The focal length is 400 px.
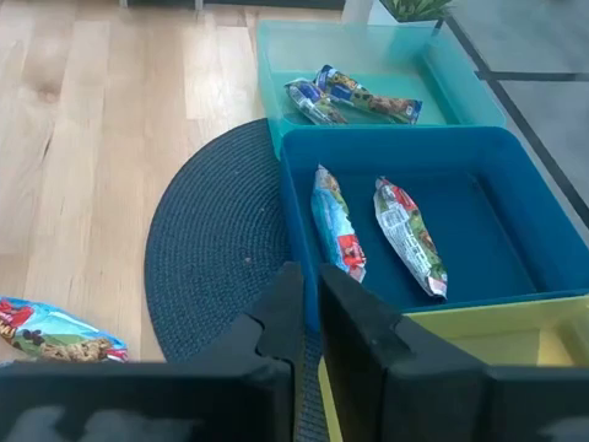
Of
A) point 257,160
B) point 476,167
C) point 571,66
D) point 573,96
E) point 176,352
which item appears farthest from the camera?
point 571,66

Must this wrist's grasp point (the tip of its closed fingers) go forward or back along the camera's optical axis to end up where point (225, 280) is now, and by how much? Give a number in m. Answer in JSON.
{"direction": "forward", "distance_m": 0.252}

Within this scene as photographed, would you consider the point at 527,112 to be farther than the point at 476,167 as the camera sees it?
Yes

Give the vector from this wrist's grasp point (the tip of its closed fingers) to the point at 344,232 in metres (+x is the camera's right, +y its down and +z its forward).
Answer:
(0.043, -0.007, 0.270)

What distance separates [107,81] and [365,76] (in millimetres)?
350

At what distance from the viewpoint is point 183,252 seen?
1.207 feet

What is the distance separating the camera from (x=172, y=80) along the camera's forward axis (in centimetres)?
49.8

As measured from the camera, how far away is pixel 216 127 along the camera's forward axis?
1.529 ft

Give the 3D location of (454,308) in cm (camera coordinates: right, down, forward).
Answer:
(12.7, 7.0, 32.2)

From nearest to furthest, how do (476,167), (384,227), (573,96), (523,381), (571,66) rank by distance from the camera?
(523,381), (384,227), (476,167), (573,96), (571,66)

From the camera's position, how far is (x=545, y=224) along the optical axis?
1.340 ft

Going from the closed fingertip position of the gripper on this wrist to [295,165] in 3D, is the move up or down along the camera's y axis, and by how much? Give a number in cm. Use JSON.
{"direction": "up", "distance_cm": 7.7}

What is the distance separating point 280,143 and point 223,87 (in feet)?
0.57

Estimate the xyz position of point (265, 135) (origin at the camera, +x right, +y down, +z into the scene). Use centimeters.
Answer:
(-3.5, -10.2, 46.9)

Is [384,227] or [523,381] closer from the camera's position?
[523,381]

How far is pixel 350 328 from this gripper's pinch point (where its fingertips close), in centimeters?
3.3

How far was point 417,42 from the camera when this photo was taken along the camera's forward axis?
0.56 meters

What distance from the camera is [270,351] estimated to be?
61mm

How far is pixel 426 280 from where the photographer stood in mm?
375

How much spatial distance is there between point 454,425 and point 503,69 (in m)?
2.94

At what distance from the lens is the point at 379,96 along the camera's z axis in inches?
19.92

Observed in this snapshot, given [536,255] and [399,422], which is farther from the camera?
[536,255]

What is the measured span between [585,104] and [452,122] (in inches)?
98.35

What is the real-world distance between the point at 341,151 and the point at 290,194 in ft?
0.31

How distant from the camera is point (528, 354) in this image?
378 mm

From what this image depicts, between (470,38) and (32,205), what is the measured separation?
115.38 inches

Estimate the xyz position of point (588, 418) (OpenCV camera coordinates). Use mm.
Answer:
(25, 17, 35)
